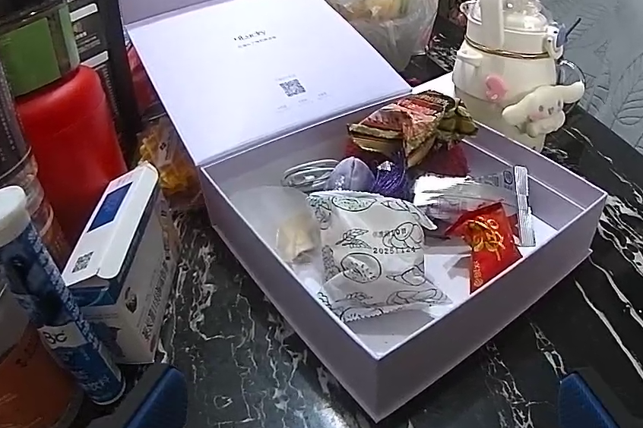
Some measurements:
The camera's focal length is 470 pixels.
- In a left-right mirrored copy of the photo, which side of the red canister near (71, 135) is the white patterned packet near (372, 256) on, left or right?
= left
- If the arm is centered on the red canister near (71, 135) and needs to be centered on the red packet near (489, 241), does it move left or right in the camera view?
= right
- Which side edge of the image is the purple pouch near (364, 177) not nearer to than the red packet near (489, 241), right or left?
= right
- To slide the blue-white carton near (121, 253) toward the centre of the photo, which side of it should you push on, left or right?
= left
